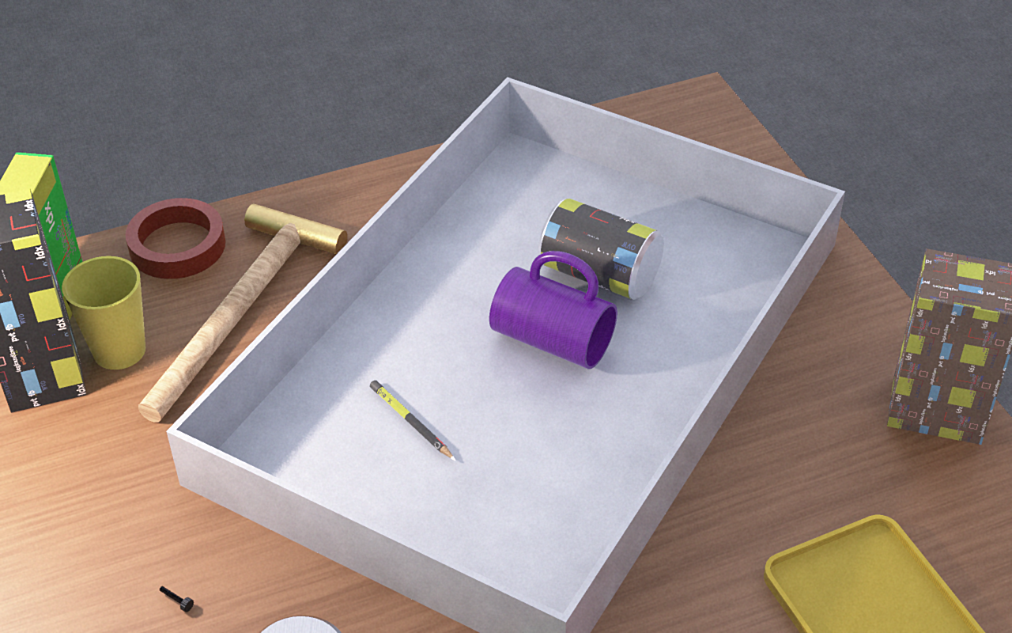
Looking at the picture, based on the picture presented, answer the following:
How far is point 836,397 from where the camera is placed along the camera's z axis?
58.09 inches

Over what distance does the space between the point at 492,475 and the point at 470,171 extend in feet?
1.407

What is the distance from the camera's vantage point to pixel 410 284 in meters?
1.588

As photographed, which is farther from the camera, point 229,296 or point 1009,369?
point 1009,369

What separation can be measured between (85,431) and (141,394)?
2.55 inches

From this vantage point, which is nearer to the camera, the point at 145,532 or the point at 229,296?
the point at 145,532

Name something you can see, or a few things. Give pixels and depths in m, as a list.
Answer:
- box (953, 347): 1.358 m
- mug (554, 312): 1.469 m

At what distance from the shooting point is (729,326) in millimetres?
1541

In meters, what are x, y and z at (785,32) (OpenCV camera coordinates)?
(0.548, -0.556, 3.015)

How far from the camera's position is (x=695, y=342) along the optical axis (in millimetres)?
1525

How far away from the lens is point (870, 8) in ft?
10.081

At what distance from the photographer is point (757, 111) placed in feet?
9.308

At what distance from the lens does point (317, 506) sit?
1.298m

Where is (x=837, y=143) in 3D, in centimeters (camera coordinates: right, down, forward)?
(59.8, -31.1, 276.9)

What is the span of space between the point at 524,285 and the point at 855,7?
71.82 inches

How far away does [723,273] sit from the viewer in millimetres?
1595

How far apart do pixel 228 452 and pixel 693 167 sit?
58.6 cm
